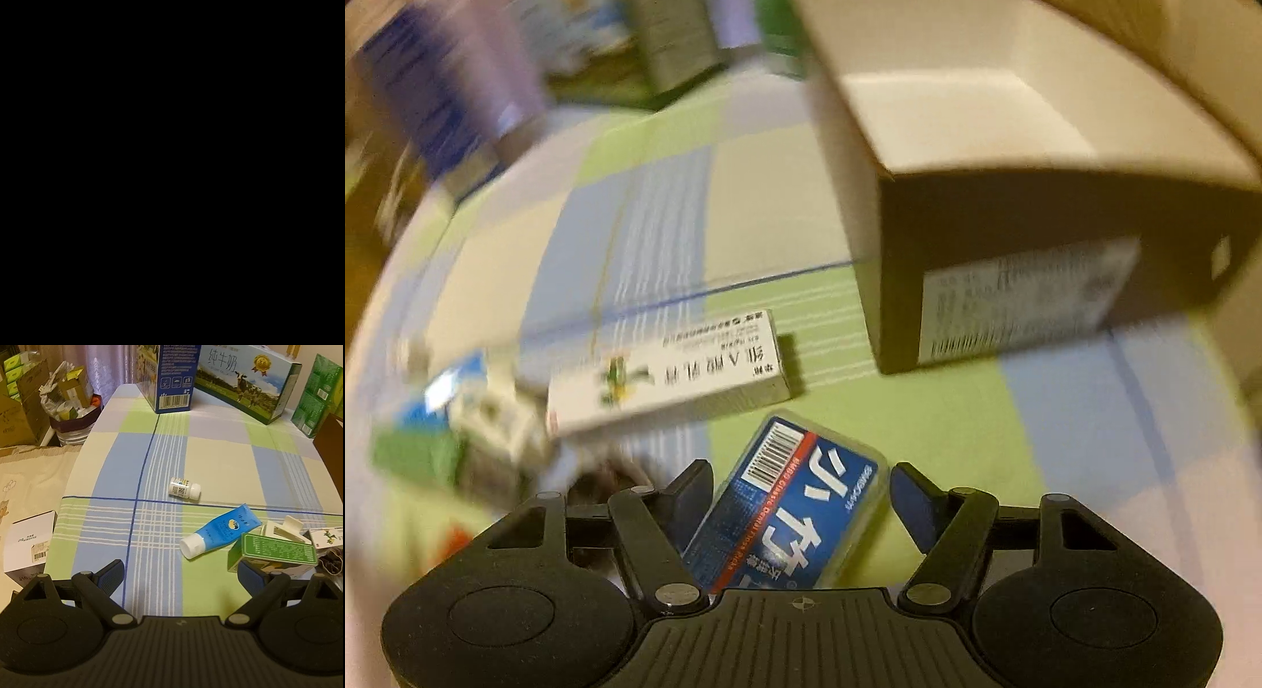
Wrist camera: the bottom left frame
### Planning a pinch grasp: is the white pill bottle at (185, 489) narrower than the 0.5in finger gap?
No.

### What's nearer the camera in this picture, the green carton at (274, 555) or the blue box at (176, 377)?
The green carton.

### How much is the width of the blue tube at (218, 531)? I need it in inches.
1.7in.

### Give me the longest visible dimension of the white pill bottle at (185, 489). I need it in inches.
2.0in.

### Tell me the distance from the viewpoint to the dark pouch at (333, 561). I need it in inches.
9.6in.

